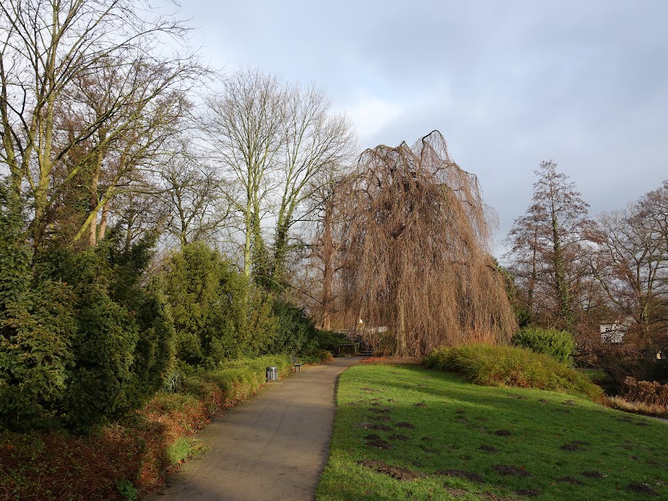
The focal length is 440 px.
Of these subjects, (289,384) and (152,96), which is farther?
(289,384)

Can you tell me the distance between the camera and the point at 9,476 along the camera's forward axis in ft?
13.3

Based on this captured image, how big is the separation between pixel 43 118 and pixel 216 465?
7015 mm

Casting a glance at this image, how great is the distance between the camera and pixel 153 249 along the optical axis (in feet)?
25.4

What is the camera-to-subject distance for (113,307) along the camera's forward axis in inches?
238

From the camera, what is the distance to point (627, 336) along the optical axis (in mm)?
25112

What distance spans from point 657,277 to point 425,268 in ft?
59.1

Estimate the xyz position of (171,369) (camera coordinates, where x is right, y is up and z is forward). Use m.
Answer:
(-3.23, -2.38, 8.86)

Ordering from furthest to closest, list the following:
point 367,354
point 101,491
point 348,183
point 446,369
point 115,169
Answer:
point 367,354 > point 348,183 > point 446,369 > point 115,169 > point 101,491

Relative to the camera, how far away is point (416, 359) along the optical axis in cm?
2094

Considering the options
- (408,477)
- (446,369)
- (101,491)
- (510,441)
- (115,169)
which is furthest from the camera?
(446,369)

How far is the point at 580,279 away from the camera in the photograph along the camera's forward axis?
2687cm

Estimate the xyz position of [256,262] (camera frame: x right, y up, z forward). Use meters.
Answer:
(-4.07, -0.63, 23.43)

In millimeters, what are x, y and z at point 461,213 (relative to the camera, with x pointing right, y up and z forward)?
(5941, 1712, 20656)

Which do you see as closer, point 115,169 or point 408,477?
point 408,477

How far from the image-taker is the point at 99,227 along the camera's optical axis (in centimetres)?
1662

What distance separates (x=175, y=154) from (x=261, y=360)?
9027 mm

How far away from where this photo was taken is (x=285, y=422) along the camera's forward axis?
9.62 metres

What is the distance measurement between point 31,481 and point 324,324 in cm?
1942

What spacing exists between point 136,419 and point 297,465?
2520 millimetres

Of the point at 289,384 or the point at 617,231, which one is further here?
the point at 617,231

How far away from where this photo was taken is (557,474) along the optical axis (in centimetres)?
630

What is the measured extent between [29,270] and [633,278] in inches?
1234
